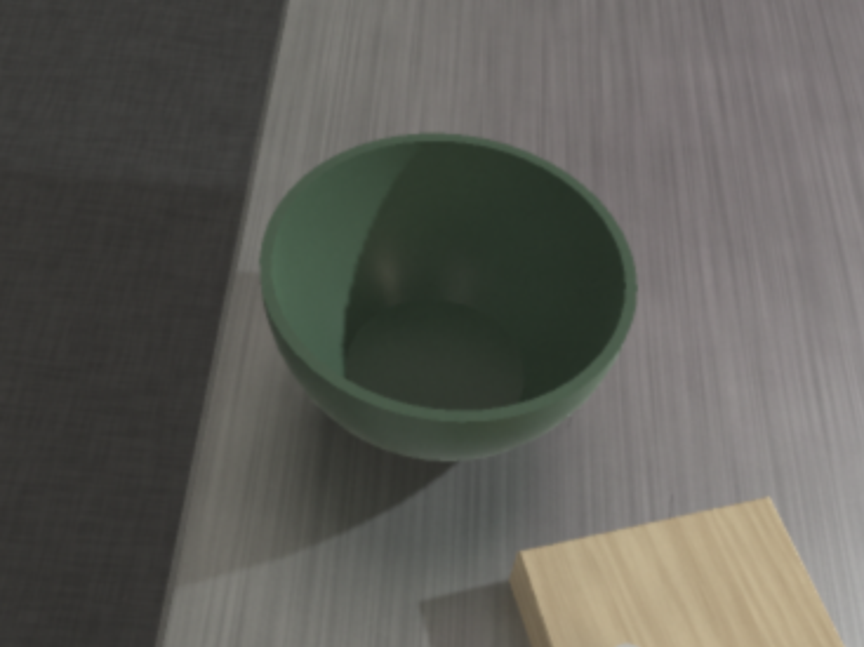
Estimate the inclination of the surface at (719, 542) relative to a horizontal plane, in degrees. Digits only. 0
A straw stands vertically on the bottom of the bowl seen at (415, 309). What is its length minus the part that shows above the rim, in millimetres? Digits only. 39
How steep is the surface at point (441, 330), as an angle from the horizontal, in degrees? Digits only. 0
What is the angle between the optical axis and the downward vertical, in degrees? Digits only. 38
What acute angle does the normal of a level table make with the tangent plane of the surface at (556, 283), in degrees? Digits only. 28
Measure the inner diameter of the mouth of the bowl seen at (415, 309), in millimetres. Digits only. 77
